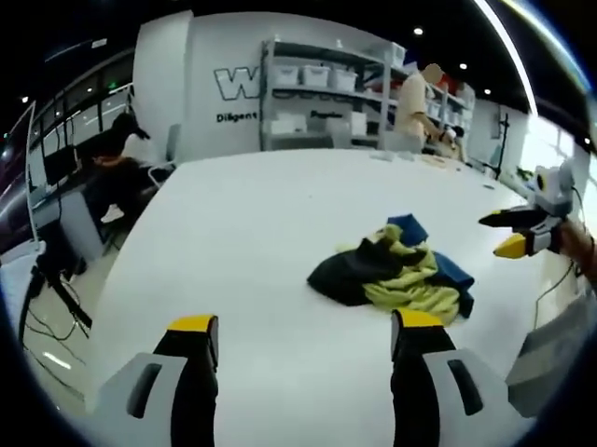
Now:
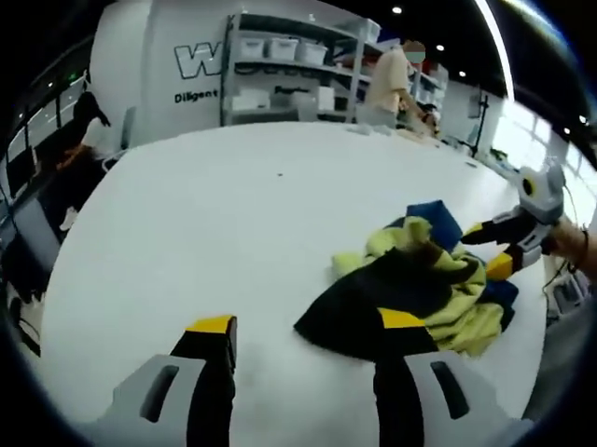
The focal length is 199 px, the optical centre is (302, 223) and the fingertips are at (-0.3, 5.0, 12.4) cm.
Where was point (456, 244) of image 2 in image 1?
[419, 243]
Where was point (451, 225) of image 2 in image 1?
[417, 230]
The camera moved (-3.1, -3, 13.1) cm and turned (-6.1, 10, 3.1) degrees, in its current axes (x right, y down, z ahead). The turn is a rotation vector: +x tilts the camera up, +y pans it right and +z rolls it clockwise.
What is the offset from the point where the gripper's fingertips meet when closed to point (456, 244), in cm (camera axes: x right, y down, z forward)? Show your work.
In image 1: (419, 243)
Lens distortion: too large to triangulate
Estimated depth ≈ 16.3 cm
Right of the camera ≈ 16.3 cm
Down from the camera ≈ 2.2 cm
From the fingertips = (right, down, depth) - fingertips = (16.3, 2.2, 16.3) - (-0.3, 5.0, 12.4) = (16.6, -2.8, 3.9) cm
Would closing now pinch that exact spot? no
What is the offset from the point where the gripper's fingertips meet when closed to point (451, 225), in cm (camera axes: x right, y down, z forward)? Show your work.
In image 1: (417, 230)
Lens distortion: too large to triangulate
Estimated depth ≈ 17.3 cm
Right of the camera ≈ 16.2 cm
Down from the camera ≈ 0.3 cm
From the fingertips = (right, down, depth) - fingertips = (16.2, 0.3, 17.3) - (-0.3, 5.0, 12.4) = (16.5, -4.7, 4.9) cm
Would closing now pinch that exact spot? no
